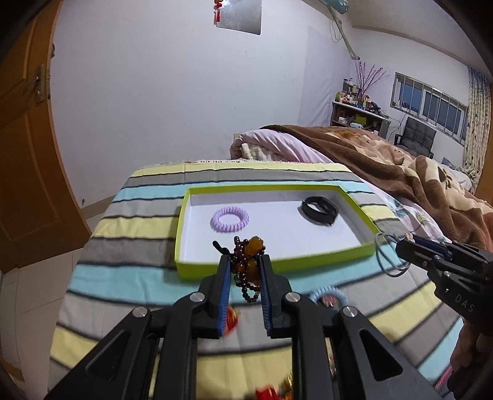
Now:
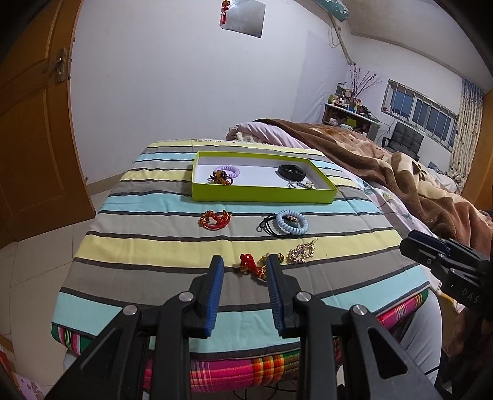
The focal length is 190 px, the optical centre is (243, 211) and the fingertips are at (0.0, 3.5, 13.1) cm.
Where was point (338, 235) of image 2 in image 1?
[385, 310]
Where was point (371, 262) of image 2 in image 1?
[420, 336]
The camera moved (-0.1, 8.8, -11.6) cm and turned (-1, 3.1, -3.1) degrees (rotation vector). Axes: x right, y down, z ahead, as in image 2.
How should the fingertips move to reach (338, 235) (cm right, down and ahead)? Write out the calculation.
Same point in image 1: (385, 310)
Lens distortion: too large to triangulate
Depth by eye ≈ 28.8 cm
Right of the camera ≈ 16.0 cm
Down from the camera ≈ 4.1 cm
From the fingertips = (right, down, depth) - fingertips = (16.0, 4.1, 28.8) - (0.0, 3.5, 13.1) = (16.0, 0.6, 15.7) cm
Between the fingers? no
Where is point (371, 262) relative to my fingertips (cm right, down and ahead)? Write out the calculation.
Same point in image 1: (420, 336)
Lens distortion: too large to triangulate
Depth by eye ≈ 24.5 cm
Right of the camera ≈ 20.6 cm
Down from the camera ≈ 8.1 cm
From the fingertips = (right, down, depth) - fingertips = (20.6, 8.1, 24.5) - (0.0, 3.5, 13.1) = (20.6, 4.6, 11.4) cm
Between the fingers? no
